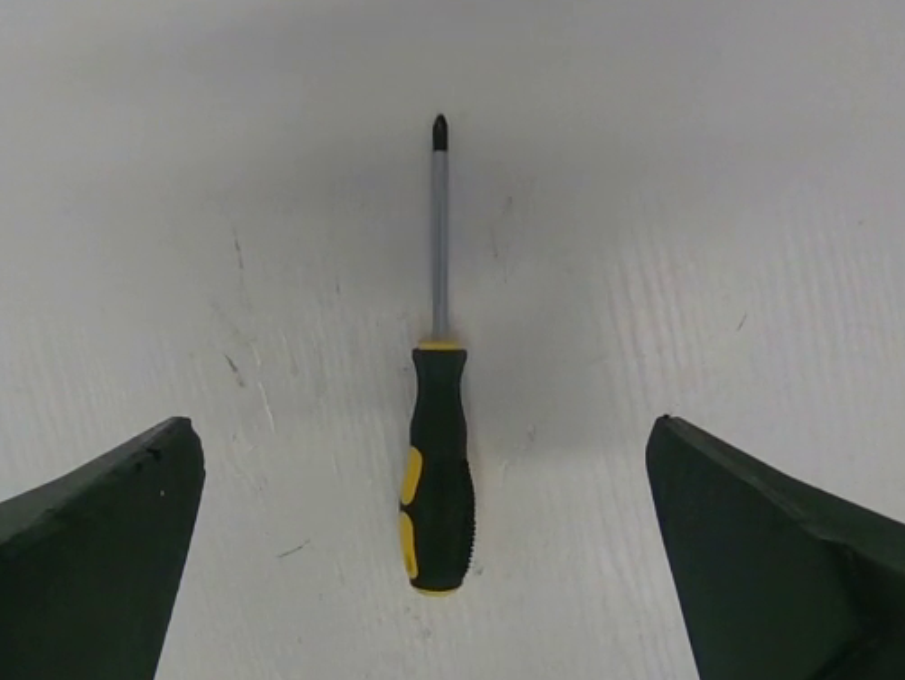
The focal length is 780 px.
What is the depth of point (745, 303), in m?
0.258
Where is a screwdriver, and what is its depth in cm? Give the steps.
Pixel: (440, 487)
Opposite edges: (438, 118), (438, 594)
Apparent size = 594 - 118 = 476 px
Physical size ≈ 15.7 cm
Depth = focal length · physical size / apparent size = 780 · 15.7 / 476 = 25.7 cm
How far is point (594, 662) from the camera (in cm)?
28.3
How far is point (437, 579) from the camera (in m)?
0.257
